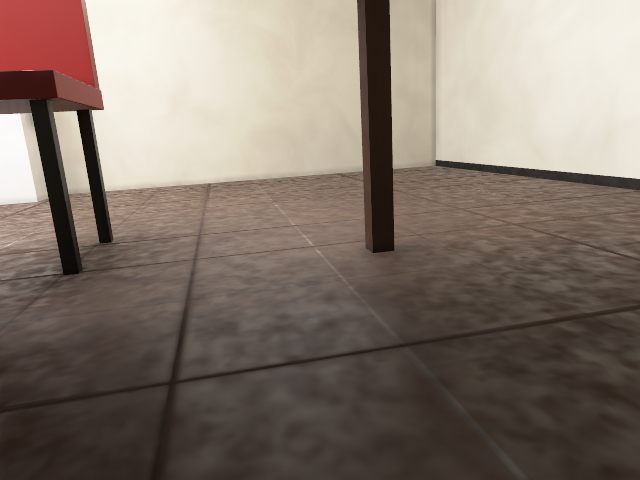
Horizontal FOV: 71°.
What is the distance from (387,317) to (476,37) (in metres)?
2.732

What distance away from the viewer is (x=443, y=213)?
163.2 cm

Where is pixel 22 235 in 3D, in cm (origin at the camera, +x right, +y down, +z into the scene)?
(-111.5, -1.7, 168.5)

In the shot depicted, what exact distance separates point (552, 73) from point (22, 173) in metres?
3.018

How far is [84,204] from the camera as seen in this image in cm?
249.1

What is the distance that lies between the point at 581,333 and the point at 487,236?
62.5cm

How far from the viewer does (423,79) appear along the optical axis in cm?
346.1

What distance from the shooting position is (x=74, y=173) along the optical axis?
306.9cm

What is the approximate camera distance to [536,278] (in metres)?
0.903

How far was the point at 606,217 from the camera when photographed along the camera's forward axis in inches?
55.61

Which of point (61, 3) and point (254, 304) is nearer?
point (254, 304)

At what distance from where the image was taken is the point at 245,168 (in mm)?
3311

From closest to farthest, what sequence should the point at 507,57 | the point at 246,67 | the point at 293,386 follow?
the point at 293,386 < the point at 507,57 < the point at 246,67

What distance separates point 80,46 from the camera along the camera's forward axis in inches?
53.46

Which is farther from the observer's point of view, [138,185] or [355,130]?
[355,130]

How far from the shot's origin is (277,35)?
3164 mm

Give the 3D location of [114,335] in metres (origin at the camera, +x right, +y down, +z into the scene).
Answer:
(-0.343, 0.159, 0.750)

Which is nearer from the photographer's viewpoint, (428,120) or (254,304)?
(254,304)

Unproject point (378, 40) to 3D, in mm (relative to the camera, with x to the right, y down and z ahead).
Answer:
(136, -464, 1046)

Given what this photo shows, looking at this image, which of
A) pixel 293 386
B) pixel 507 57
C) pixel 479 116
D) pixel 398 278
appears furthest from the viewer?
pixel 479 116

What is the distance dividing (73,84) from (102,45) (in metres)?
2.159

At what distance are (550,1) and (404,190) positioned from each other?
3.898ft

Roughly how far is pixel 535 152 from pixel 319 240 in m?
1.717
